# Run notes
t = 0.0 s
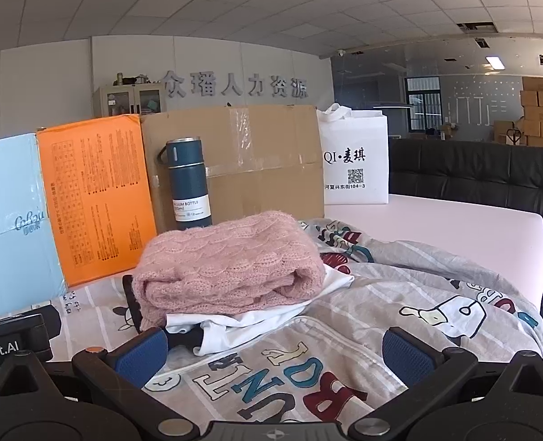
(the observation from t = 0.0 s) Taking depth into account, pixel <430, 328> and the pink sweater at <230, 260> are 201 mm apart.
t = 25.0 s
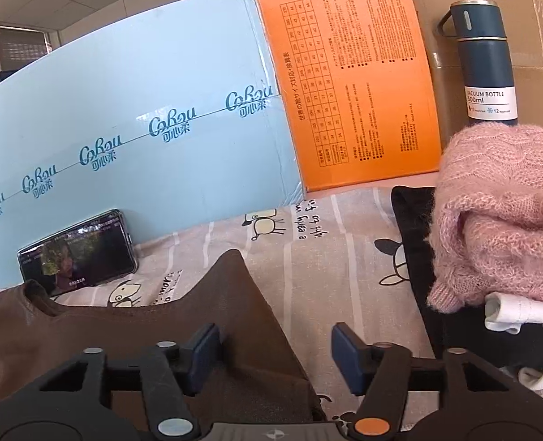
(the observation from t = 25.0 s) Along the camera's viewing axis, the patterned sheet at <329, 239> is 247 mm out.
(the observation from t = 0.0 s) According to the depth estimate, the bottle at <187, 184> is 569 mm from the camera.
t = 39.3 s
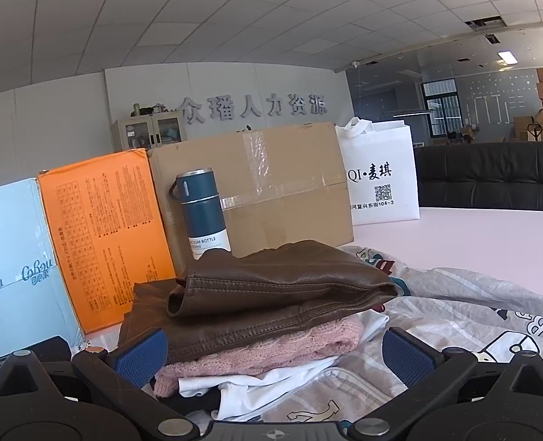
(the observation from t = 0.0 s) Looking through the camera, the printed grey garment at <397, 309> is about 299 mm away.
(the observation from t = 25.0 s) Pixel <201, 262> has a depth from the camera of 323 mm.
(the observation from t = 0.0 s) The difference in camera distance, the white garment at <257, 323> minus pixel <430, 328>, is 77 mm.
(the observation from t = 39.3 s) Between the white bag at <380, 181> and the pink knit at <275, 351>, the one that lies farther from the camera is the white bag.
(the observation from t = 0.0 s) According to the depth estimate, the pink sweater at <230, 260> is 330 mm from the camera.
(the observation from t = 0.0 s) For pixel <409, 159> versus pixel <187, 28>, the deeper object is pixel <187, 28>.
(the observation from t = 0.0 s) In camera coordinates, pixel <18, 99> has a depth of 2892 mm.
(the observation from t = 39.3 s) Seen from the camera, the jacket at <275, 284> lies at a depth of 267 mm.
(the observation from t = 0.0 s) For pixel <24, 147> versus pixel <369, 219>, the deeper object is pixel <369, 219>.
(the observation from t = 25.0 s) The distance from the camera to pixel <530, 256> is 100 mm.
